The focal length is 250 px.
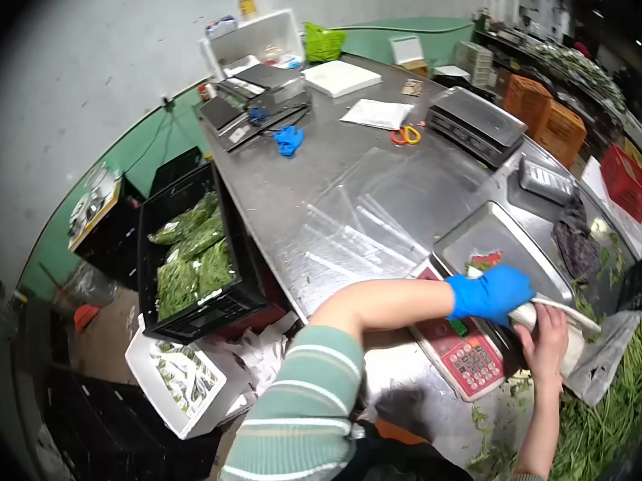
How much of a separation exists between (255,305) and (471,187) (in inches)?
30.50

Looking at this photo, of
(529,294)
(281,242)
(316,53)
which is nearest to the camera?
(529,294)

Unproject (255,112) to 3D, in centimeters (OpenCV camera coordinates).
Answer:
(-26.3, -50.9, 85.7)

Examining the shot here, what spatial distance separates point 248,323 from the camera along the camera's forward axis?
117.8 cm

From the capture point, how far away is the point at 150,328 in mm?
585

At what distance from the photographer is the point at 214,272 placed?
2.240 feet

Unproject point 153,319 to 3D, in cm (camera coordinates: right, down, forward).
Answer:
(-54.7, 25.5, 63.7)

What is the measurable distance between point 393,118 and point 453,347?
772 mm

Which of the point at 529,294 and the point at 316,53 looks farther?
the point at 316,53

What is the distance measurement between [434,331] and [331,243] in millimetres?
328

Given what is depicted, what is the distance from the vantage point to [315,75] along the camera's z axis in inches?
47.77

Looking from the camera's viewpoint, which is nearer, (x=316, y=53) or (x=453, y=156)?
(x=453, y=156)

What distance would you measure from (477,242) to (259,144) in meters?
0.856

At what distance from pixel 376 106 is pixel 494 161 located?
0.494 metres

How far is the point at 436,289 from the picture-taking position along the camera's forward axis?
29.1cm

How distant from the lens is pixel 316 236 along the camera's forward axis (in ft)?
2.103

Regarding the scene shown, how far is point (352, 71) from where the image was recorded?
1.094 metres

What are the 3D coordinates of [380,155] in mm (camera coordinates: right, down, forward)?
(193, -280, 762)

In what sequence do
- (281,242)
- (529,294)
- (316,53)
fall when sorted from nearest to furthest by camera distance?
(529,294)
(281,242)
(316,53)

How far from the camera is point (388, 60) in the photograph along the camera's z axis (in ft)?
6.064

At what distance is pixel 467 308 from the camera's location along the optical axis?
276 mm

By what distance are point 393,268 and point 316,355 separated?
39.5 centimetres

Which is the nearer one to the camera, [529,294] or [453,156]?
[529,294]
